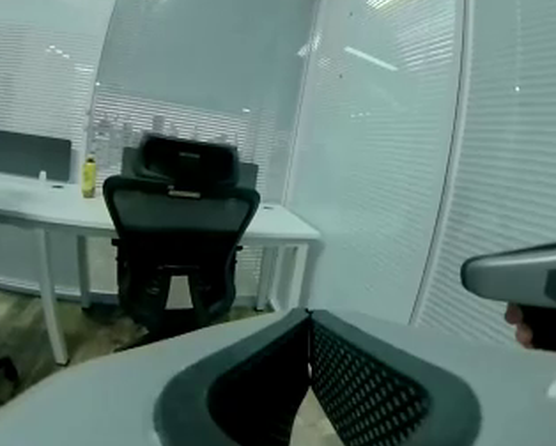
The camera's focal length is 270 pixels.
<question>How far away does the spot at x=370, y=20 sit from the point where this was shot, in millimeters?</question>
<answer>About 956 mm</answer>
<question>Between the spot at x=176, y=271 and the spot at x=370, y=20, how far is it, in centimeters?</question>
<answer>About 136.8 cm</answer>
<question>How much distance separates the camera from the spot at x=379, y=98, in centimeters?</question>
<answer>About 93.5 cm</answer>
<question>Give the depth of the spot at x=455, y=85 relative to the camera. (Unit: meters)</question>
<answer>About 0.616 m</answer>
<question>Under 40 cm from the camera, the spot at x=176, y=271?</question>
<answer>No</answer>
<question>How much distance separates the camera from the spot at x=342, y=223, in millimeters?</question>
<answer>About 1166 mm</answer>
